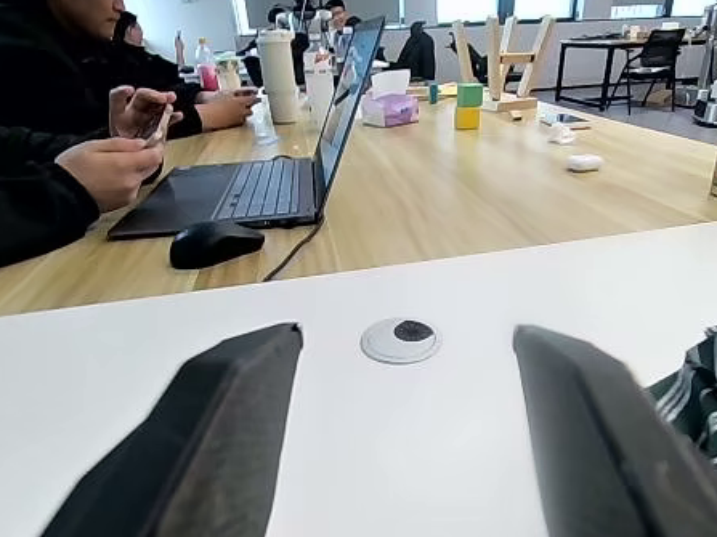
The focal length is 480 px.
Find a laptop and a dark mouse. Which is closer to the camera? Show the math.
Laptop: pixel (278, 191), depth ≈ 63.2 cm
Dark mouse: pixel (204, 246), depth ≈ 46.0 cm
Comparison: 46.0 < 63.2
Closer to the camera: dark mouse
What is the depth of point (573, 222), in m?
0.520
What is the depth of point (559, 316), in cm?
35.3
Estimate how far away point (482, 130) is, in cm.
93.1
